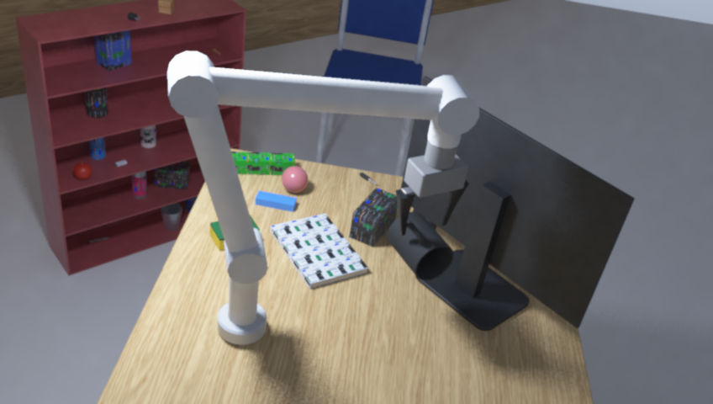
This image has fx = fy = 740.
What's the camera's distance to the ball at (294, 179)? 1.82 m
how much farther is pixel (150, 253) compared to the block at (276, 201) 1.11 m
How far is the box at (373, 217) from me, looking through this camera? 1.69 m
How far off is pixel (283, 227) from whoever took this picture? 1.71 m
